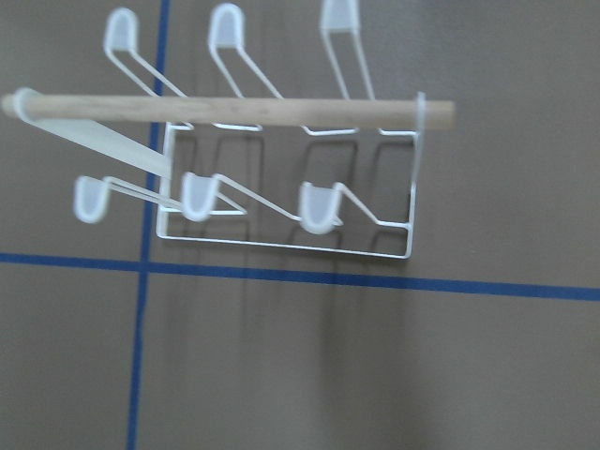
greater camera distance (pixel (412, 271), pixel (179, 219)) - Pixel (179, 219)
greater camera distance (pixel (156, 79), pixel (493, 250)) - Pixel (156, 79)
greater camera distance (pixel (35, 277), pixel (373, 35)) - Pixel (35, 277)
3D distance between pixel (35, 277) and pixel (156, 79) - 25.8 centimeters
